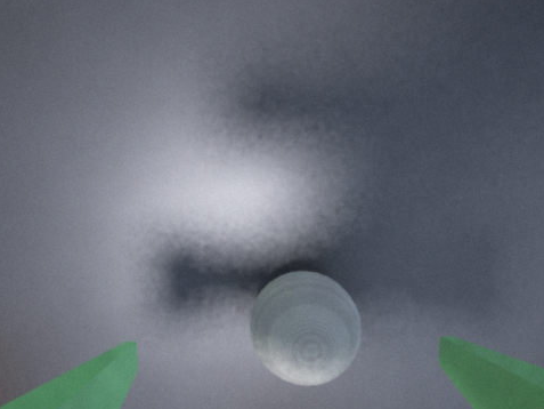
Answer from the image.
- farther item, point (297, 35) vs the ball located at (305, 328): point (297, 35)
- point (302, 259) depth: 15.8 cm
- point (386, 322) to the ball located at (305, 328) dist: 6.0 cm
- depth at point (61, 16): 15.0 cm
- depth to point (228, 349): 16.0 cm
